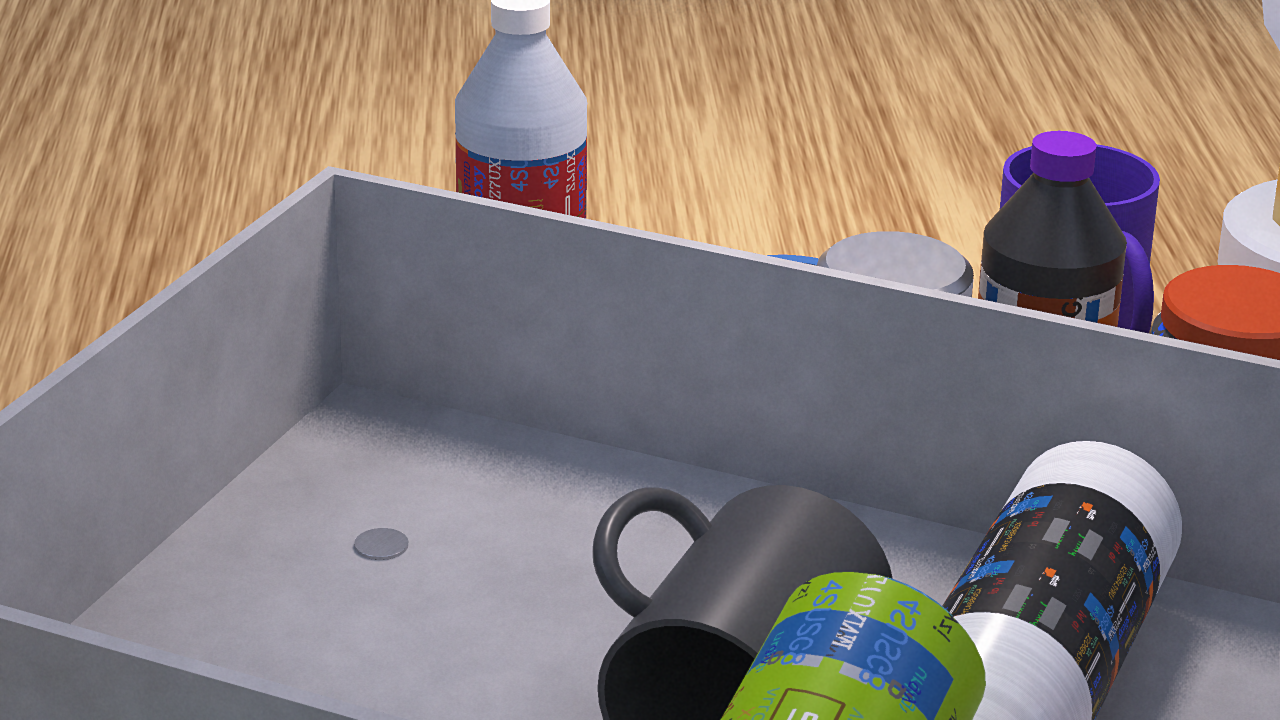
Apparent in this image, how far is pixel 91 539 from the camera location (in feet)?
3.877

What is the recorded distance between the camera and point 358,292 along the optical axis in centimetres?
134.8

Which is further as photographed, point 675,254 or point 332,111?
point 332,111

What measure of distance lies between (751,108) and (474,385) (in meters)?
0.434

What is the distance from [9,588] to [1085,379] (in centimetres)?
47.8

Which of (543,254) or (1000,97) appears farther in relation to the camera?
(1000,97)

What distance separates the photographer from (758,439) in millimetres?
1287

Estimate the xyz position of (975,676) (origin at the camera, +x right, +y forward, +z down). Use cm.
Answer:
(12.0, 96.4, 11.4)

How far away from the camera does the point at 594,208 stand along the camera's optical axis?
157.4 cm

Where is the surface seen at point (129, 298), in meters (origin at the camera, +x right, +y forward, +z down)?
(-0.278, 1.463, -0.034)

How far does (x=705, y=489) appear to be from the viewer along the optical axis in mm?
1290

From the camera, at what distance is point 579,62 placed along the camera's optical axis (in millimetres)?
1774

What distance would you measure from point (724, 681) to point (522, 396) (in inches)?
9.75

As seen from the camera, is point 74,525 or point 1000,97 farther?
point 1000,97

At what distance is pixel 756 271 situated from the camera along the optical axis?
1.247 metres

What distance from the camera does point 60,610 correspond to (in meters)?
1.170

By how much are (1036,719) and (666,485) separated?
311 mm
